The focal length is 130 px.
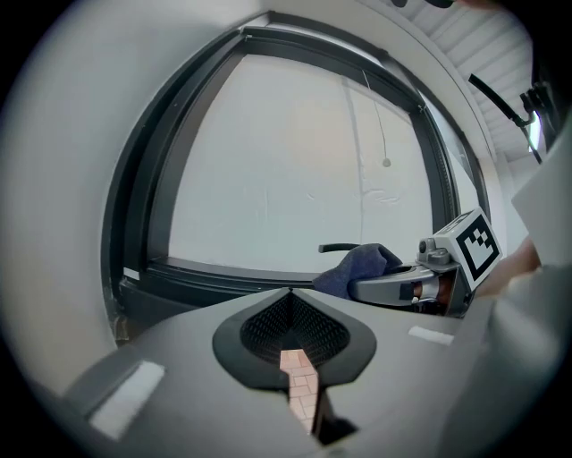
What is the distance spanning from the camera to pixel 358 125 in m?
0.331

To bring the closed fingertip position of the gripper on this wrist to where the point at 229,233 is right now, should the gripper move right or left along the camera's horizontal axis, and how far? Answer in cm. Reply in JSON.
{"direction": "left", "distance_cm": 11.8}

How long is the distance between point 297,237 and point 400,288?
0.189 m

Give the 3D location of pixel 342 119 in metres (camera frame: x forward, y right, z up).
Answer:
(0.320, 0.162, 0.313)

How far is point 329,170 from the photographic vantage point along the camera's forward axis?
292mm

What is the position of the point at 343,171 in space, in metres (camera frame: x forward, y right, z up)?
(0.300, 0.135, 0.132)

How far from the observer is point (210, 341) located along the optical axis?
0.142 feet

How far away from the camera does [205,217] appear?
0.234 m

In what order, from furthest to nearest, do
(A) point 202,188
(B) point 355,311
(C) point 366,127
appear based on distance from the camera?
(C) point 366,127 → (A) point 202,188 → (B) point 355,311

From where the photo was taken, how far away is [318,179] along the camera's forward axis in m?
0.285

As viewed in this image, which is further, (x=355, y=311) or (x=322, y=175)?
(x=322, y=175)

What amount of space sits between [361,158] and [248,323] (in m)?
0.410

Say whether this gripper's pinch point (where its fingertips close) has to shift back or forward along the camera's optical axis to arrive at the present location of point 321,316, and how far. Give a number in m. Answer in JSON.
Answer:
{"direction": "back", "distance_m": 0.038}

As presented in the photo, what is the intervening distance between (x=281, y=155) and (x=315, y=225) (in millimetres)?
169

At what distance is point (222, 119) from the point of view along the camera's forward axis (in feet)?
0.834

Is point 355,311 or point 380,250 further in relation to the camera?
point 380,250

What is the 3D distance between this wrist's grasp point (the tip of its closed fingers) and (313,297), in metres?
0.023

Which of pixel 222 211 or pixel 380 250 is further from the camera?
pixel 222 211

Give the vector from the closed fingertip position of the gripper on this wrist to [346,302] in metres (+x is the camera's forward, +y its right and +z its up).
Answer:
(-0.030, 0.032, 0.001)

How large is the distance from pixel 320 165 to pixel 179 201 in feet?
1.019

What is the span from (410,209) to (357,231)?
24.6 centimetres

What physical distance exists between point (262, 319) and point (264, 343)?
0.068 ft

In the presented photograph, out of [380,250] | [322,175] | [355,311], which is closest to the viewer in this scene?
[355,311]

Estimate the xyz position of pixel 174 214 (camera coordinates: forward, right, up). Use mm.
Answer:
(221, -224, 23)

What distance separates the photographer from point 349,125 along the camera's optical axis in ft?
1.057

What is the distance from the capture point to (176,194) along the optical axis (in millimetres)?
222

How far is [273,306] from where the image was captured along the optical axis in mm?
80
